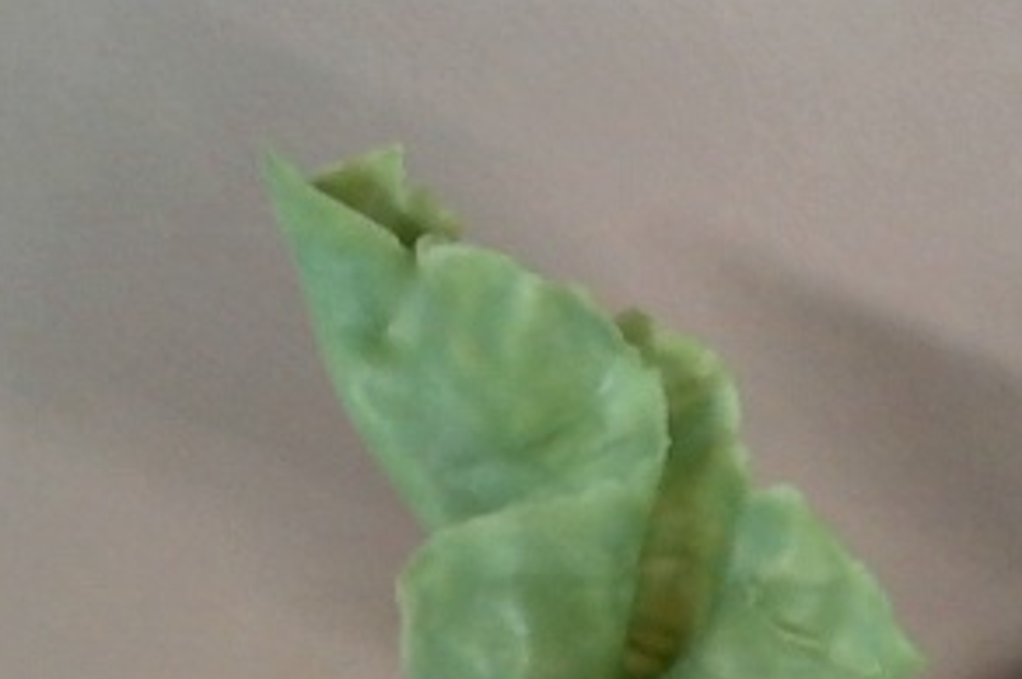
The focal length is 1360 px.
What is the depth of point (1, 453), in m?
0.307
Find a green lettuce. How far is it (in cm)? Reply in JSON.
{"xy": [642, 628], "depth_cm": 15.0}
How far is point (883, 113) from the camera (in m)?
0.243
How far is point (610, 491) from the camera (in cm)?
14.5
